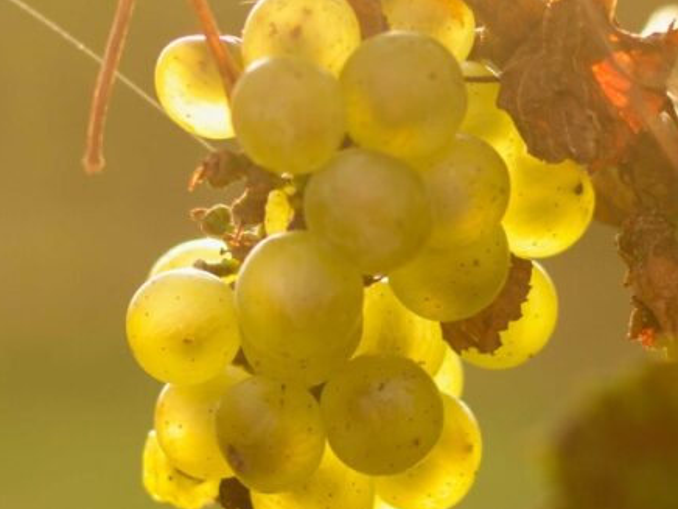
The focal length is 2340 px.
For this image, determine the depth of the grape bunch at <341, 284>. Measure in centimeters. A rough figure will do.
27 cm

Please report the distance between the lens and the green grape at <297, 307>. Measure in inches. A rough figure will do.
11 in

